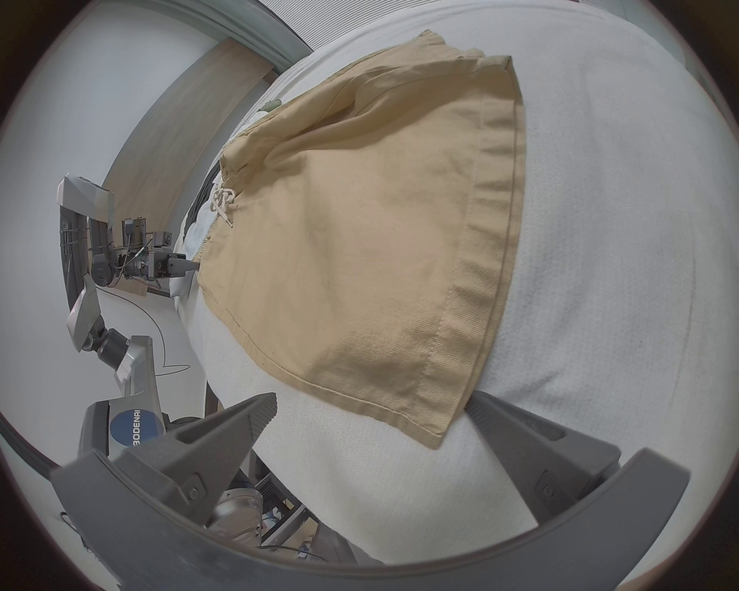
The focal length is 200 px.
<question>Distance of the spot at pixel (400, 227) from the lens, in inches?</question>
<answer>About 3.9 inches</answer>
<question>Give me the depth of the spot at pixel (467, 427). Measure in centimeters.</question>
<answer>About 6.7 centimeters</answer>
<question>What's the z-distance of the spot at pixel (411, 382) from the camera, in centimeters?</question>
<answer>About 8.0 centimeters</answer>
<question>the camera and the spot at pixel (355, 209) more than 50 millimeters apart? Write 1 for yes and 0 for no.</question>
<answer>1</answer>
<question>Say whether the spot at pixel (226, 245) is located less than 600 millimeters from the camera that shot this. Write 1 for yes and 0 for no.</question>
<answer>1</answer>
